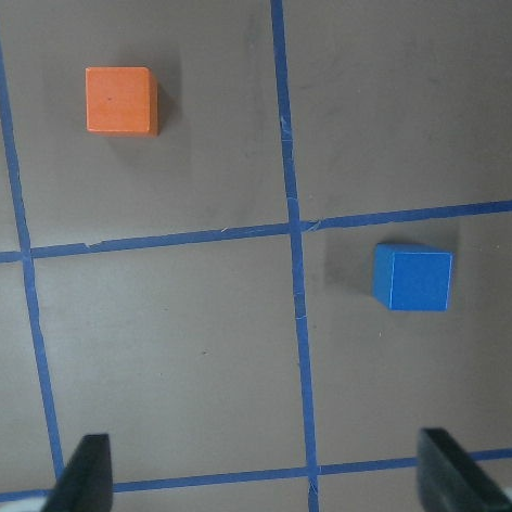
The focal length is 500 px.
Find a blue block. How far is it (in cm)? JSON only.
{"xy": [412, 273], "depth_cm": 40.8}
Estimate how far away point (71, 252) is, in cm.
46.0
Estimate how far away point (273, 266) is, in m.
0.460
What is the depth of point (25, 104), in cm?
43.9
